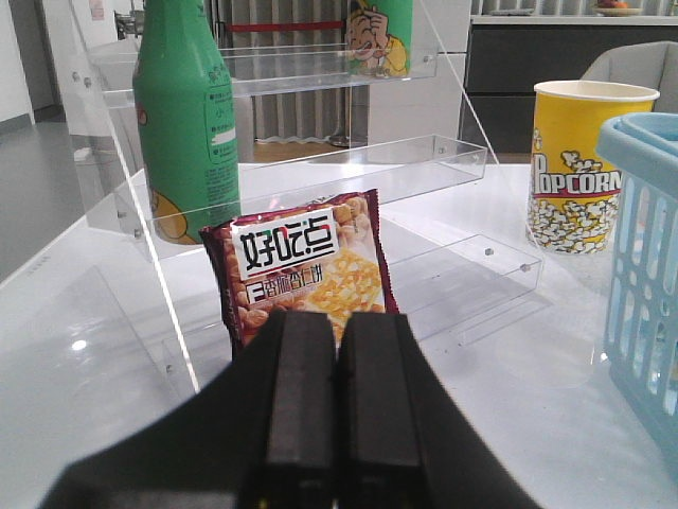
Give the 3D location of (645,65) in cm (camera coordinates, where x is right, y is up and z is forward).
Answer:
(93.1, 50.4, 159.4)

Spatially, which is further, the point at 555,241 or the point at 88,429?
the point at 555,241

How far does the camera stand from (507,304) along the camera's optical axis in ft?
1.629

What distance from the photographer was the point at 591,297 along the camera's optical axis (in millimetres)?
510

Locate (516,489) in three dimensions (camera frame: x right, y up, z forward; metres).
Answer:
(0.023, -0.033, 0.067)

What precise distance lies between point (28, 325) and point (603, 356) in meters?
0.493

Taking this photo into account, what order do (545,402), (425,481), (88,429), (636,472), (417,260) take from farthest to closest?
(417,260) > (545,402) > (88,429) > (636,472) > (425,481)

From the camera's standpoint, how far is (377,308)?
41.3 centimetres

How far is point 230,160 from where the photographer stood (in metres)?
0.372

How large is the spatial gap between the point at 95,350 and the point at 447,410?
41.9 cm

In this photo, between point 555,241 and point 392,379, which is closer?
point 392,379

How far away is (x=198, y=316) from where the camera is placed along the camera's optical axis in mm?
479

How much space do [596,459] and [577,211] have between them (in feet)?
1.006

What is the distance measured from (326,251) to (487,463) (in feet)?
1.023

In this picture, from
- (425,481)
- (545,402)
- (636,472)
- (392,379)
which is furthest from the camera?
(545,402)

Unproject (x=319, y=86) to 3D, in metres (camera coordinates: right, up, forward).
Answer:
(-0.019, 0.135, 0.485)

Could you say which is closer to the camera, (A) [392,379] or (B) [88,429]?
(A) [392,379]

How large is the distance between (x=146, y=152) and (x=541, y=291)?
0.389m

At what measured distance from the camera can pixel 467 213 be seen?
715 millimetres

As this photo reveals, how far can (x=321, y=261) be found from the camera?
0.378 meters

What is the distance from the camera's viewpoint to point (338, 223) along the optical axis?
38.7 cm

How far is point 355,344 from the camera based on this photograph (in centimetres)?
9.9

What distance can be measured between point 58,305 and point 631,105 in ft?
1.918
